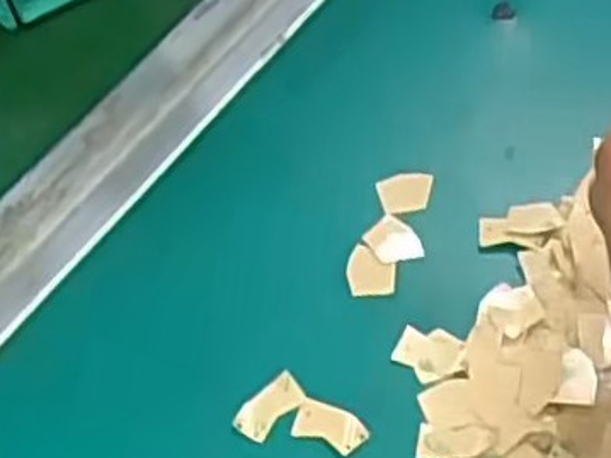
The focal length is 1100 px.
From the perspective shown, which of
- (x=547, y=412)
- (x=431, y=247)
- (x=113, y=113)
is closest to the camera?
(x=547, y=412)

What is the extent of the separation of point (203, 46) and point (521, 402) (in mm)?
175

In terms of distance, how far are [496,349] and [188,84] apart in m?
0.140

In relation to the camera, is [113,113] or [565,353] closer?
[565,353]

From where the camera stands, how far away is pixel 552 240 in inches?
12.58

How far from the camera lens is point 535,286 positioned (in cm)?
31.4

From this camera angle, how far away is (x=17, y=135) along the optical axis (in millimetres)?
415

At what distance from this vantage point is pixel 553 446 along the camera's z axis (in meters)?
0.287

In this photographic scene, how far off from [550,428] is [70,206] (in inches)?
6.38

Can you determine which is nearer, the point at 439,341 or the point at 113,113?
the point at 439,341

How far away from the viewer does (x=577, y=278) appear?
1.017 ft

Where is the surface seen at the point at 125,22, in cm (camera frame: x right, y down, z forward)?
(-6.9, -7.9, 42.8)

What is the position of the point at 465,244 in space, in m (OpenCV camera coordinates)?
(0.048, 0.005, 0.330)

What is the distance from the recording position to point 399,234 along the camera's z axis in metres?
0.335

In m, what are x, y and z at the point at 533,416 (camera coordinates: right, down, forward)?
(0.061, 0.050, 0.291)

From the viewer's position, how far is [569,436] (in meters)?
0.287

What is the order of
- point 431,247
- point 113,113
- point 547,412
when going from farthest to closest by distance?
point 113,113 > point 431,247 > point 547,412

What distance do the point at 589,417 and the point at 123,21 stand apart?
0.239 meters

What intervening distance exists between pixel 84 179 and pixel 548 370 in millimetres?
157

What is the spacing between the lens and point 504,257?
1.069 feet

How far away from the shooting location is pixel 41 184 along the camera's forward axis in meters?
0.361

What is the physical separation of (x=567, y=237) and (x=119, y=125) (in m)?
0.150
